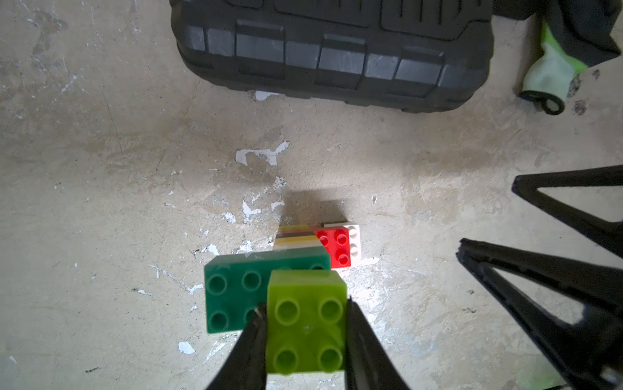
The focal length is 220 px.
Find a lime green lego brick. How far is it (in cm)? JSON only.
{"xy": [306, 304], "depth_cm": 8.2}
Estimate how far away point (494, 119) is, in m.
0.272
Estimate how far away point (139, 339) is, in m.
0.228
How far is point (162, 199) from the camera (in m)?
0.231
